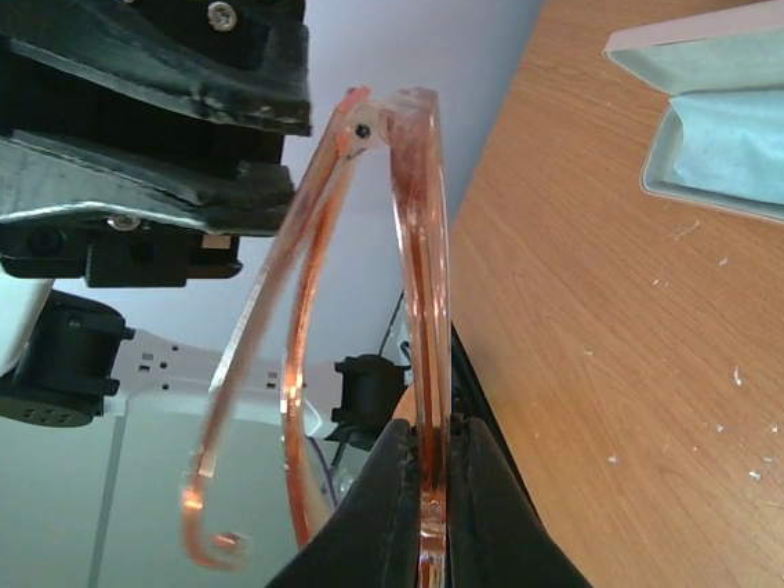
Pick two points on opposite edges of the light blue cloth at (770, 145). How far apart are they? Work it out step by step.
Actual size ≈ 6.0 cm
Endpoints: (770, 91), (770, 202)
Size in the image = 202 - 91 = 111 px
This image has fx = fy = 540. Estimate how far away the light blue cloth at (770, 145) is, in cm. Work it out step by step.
Depth = focal length * actual size / size in the image = 540 * 6.0 / 111 = 29.2 cm
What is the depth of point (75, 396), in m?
0.416
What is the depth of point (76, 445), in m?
0.982
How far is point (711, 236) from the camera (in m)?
0.337
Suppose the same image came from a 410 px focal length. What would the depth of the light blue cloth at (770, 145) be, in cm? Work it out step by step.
Depth = focal length * actual size / size in the image = 410 * 6.0 / 111 = 22.2 cm
